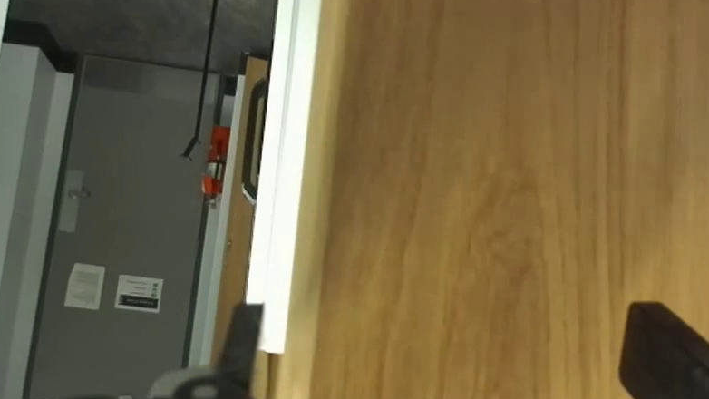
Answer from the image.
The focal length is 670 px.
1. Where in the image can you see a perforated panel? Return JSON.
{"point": null}
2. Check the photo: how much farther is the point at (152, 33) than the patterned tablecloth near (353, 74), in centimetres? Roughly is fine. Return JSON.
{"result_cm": null}
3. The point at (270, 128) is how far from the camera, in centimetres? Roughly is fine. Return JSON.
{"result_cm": 174}
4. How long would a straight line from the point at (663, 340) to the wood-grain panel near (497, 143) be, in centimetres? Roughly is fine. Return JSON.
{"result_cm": 11}
